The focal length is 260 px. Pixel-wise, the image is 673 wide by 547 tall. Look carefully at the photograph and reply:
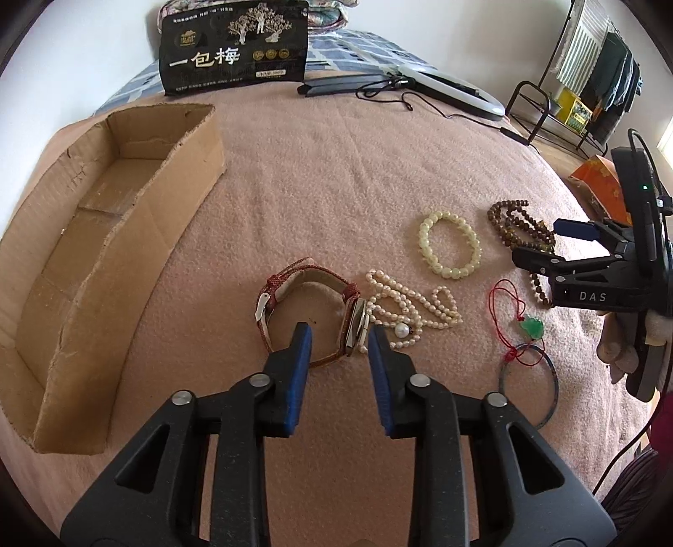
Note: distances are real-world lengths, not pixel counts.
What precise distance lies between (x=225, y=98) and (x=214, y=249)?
274 mm

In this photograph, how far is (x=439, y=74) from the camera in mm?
493

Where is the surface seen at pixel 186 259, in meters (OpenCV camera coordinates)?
(-0.103, -0.004, 0.156)

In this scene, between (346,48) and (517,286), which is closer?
(517,286)

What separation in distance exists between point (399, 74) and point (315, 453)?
59.2 cm

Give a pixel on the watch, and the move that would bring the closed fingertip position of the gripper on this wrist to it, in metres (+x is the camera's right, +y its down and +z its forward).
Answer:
[311, 311], offset (-0.015, -0.008, 0.019)

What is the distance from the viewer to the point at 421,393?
0.067 meters

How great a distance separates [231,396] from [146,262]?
0.107 metres

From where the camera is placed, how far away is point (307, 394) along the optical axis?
0.125m

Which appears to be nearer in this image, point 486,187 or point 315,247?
point 315,247

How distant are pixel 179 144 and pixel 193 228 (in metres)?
0.066

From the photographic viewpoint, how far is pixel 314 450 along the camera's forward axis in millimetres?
109

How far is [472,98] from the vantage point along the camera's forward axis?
0.355m

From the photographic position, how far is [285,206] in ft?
0.623

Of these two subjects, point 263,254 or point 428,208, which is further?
point 428,208

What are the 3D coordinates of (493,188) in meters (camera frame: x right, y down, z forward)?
(0.178, -0.088, 0.248)

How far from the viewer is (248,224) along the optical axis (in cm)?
17.7

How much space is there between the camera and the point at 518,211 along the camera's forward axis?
212mm
